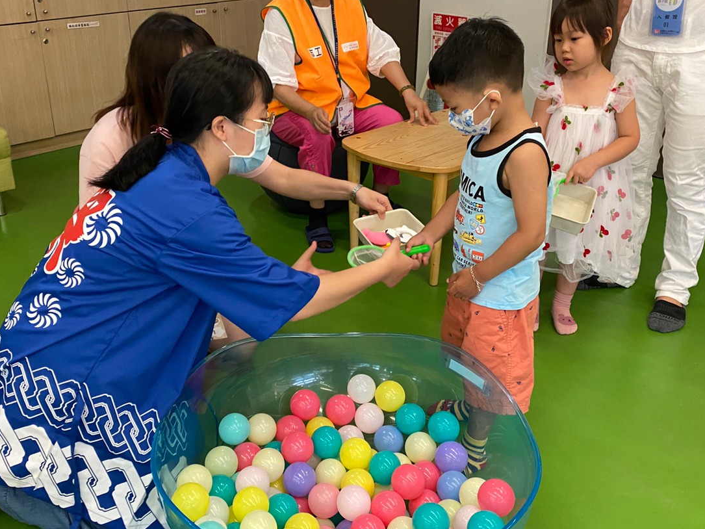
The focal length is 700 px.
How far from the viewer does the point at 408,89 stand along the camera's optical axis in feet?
10.7

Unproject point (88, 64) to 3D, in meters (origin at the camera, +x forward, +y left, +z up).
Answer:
(4.59, 1.78, 1.35)

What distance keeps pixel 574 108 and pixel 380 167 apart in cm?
116

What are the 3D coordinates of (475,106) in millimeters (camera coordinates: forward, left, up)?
(1597, -279, 361)

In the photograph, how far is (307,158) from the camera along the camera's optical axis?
314 cm

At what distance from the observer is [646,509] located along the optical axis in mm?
1813

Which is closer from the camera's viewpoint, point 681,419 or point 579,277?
point 681,419

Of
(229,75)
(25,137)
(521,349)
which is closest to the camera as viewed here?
(229,75)

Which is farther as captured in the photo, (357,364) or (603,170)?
(603,170)

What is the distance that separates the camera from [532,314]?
73.5 inches

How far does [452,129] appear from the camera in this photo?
306 centimetres

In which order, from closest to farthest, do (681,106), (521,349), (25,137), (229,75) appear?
(229,75)
(521,349)
(681,106)
(25,137)

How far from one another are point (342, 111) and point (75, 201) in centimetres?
159

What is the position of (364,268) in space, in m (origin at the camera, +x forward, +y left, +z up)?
(1.63, -0.03, -0.01)

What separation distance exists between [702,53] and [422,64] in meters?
2.54

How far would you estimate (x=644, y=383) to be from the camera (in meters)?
2.29

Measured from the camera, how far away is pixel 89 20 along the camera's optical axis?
4.51 m

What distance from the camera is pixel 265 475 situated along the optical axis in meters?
1.74

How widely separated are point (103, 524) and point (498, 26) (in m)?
1.44

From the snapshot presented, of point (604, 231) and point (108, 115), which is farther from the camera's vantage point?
point (604, 231)

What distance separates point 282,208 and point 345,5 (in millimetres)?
1063

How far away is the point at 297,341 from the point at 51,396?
0.70 meters

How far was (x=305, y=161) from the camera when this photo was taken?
10.3 feet
